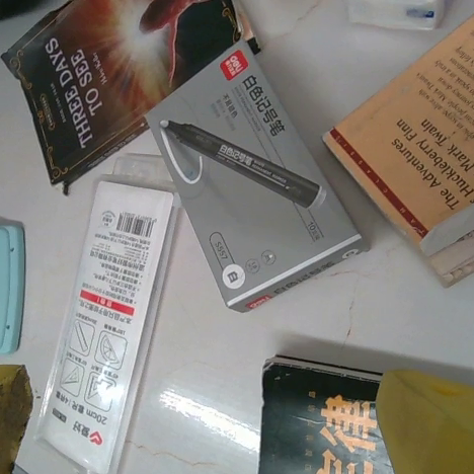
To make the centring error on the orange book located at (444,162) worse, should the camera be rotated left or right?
left
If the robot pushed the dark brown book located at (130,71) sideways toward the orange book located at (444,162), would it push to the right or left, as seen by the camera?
right
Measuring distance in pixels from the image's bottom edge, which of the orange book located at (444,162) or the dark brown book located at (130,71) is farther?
the dark brown book
